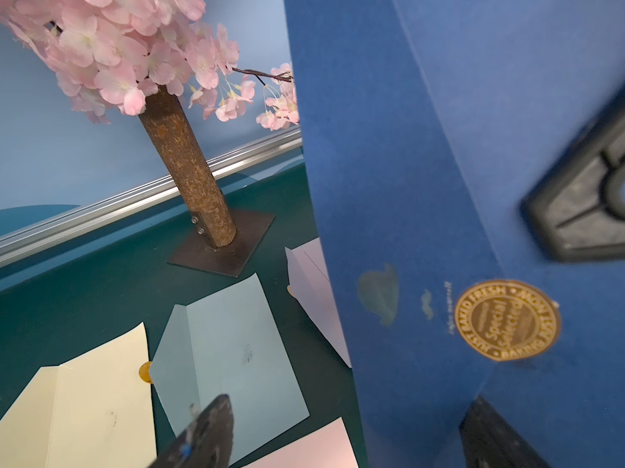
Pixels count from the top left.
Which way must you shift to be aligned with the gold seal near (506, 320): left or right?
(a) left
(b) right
(b)
